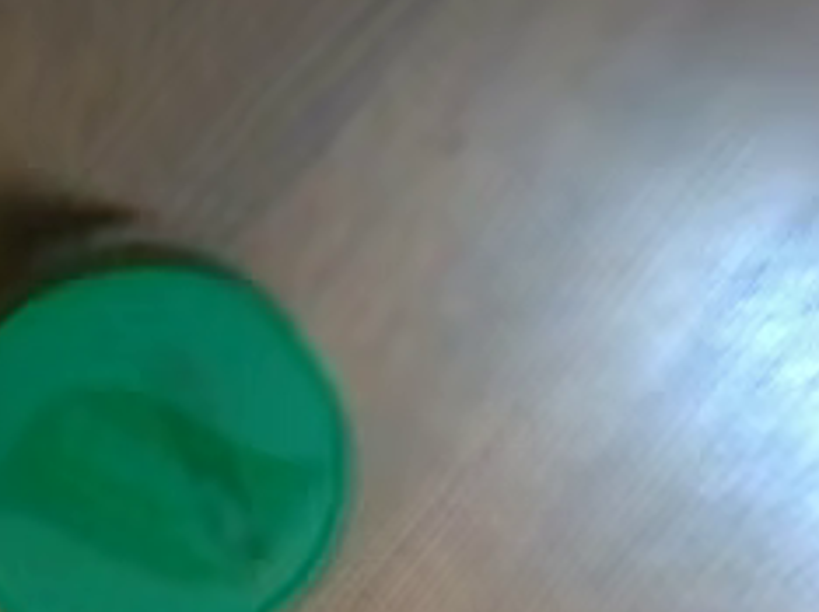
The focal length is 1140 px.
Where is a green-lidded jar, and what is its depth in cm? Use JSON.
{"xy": [148, 438], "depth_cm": 17.9}
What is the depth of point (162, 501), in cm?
18.2
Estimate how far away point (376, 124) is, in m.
0.258
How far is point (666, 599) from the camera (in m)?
0.291
